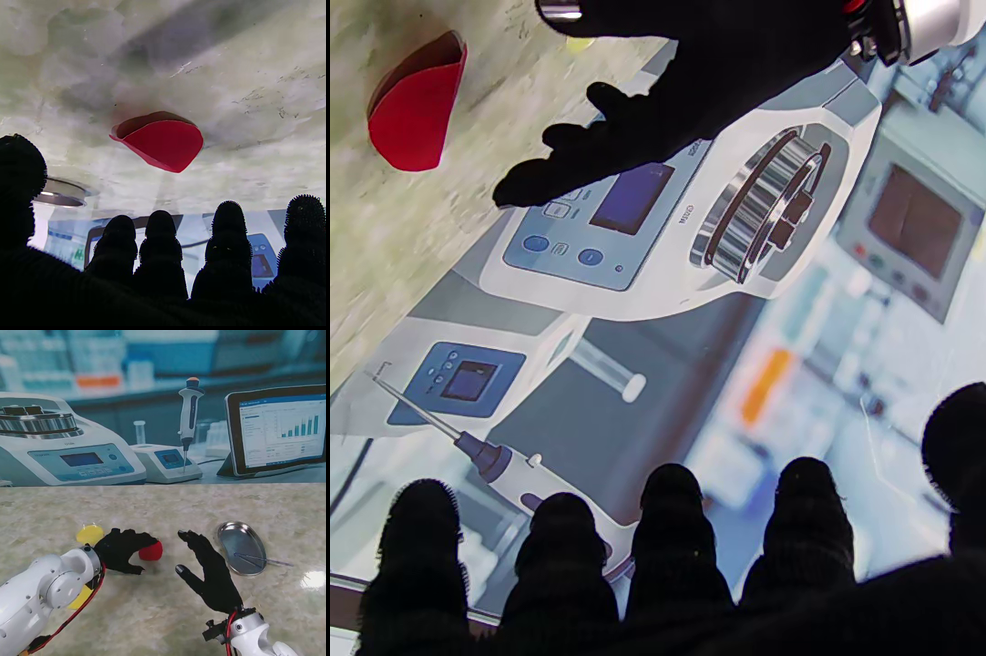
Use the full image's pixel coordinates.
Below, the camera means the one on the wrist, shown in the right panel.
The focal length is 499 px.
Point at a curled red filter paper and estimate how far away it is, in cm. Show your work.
Location: (415, 105)
Endpoints: (395, 168), (428, 42)
Size in the image = √((428 - 395)² + (168 - 42)²) = 130 px
Physical size ≈ 6.9 cm
Distance from the camera = focal length × physical size / size in the image = 499 × 6.9 / 130 = 26.5 cm
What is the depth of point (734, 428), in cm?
63.9
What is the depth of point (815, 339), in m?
0.713
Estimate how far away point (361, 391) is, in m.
0.538
